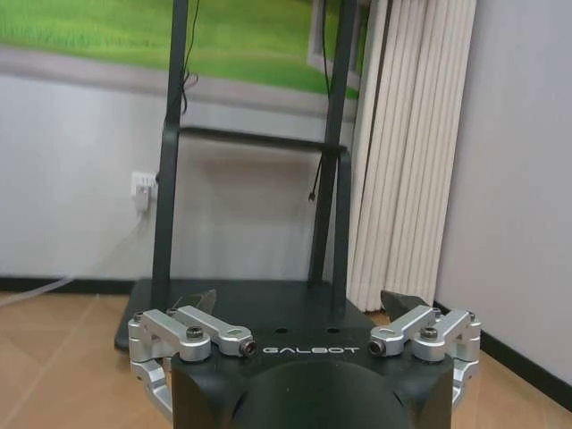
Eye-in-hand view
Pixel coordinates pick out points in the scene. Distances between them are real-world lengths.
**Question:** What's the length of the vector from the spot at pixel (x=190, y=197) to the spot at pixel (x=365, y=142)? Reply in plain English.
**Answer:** Straight-line distance, the spot at pixel (x=190, y=197) to the spot at pixel (x=365, y=142): 24.9 inches.

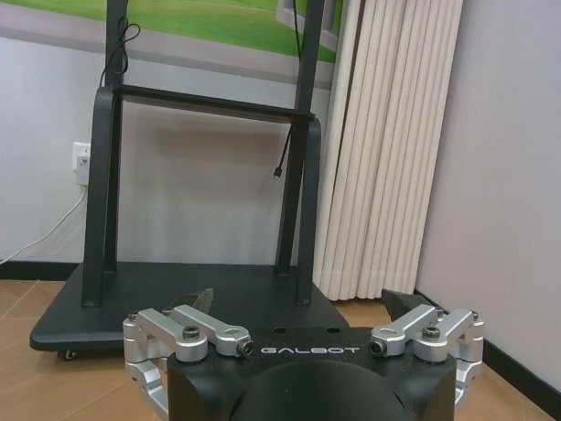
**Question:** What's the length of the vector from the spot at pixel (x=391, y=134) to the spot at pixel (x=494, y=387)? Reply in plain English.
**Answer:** Straight-line distance, the spot at pixel (x=391, y=134) to the spot at pixel (x=494, y=387): 29.2 inches.

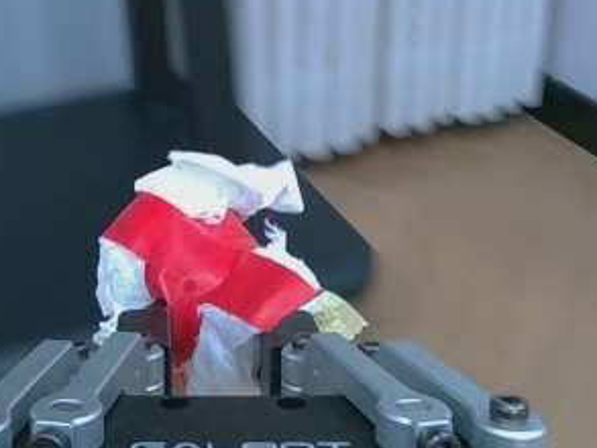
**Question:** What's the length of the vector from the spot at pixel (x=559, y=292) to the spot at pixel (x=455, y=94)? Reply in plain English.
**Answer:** Straight-line distance, the spot at pixel (x=559, y=292) to the spot at pixel (x=455, y=94): 10.6 inches.

